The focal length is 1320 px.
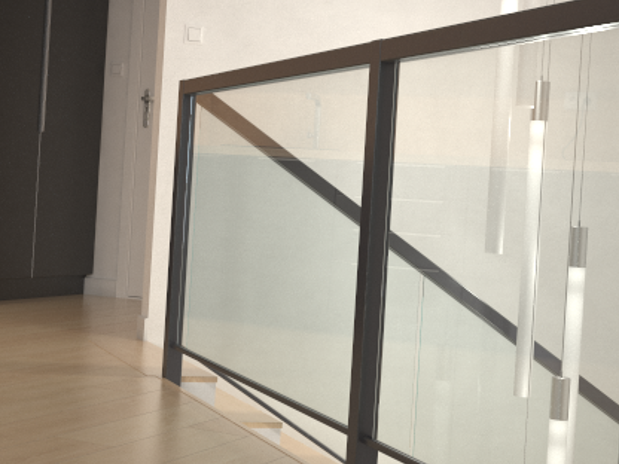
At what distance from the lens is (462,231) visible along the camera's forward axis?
8.62 feet

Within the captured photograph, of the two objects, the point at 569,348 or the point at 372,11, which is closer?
the point at 569,348

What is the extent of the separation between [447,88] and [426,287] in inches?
16.1

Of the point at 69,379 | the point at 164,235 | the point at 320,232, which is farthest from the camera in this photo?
the point at 164,235

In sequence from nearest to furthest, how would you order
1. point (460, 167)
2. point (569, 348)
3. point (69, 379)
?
point (569, 348) < point (460, 167) < point (69, 379)

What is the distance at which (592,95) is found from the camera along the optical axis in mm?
2239

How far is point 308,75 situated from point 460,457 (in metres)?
1.18

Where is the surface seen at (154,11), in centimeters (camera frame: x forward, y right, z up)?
(718, -85, 122)

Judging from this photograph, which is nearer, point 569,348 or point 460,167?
point 569,348

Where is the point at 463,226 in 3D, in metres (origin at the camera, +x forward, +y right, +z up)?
(2.62, 0.30, 0.01)

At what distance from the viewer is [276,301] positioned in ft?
11.6

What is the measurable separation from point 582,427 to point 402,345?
665 millimetres

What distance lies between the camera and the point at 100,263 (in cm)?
732

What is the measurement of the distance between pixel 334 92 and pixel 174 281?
136cm

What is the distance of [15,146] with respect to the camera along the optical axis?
6566mm

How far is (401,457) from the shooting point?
9.21 feet

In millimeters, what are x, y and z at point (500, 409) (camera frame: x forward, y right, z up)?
(2468, 343, -322)

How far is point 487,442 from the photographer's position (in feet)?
8.22

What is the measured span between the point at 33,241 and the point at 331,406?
3.90 m

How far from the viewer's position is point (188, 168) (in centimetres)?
436

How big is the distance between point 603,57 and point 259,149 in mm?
1626

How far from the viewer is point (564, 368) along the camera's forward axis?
2284 millimetres

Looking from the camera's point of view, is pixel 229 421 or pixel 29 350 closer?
pixel 229 421
